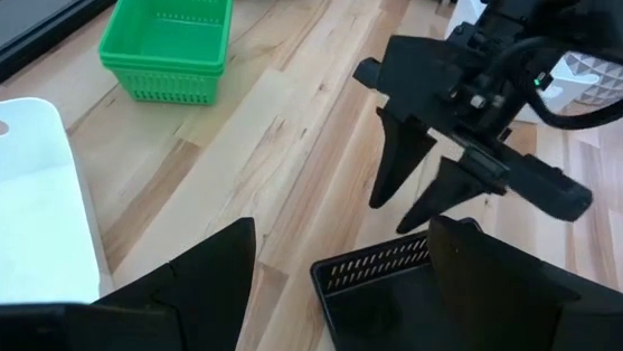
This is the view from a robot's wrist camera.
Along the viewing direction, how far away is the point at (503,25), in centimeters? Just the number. 21.0
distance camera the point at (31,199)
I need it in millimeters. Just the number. 313
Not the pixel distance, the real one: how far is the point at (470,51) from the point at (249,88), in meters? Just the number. 0.294
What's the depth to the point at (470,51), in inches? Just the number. 7.4
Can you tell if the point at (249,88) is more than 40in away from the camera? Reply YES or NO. NO
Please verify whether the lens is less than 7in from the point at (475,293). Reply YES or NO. YES
